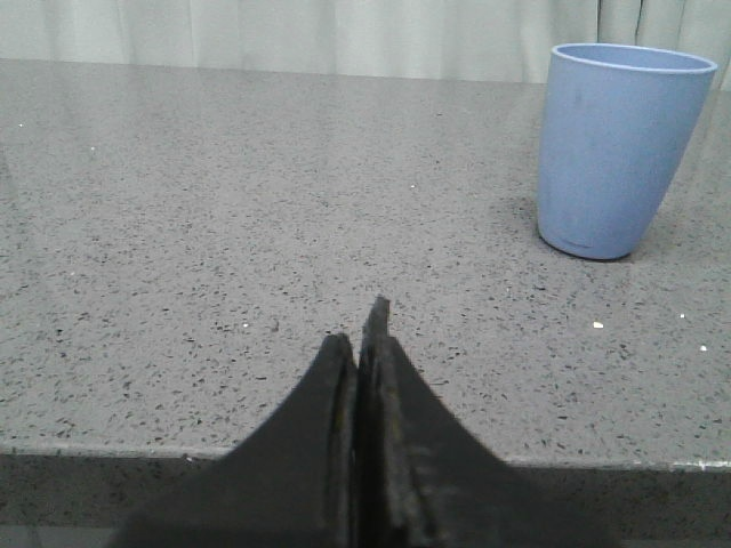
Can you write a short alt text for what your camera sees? A light blue cup stands on a speckled grey counter, with a dark gripper reaching in from the bottom of the view.
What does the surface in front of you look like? A grey, speckled stone-like countertop
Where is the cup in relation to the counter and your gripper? The cup is standing on the counter, beyond my gripper and to its right.
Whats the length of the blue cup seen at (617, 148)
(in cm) 12 cm
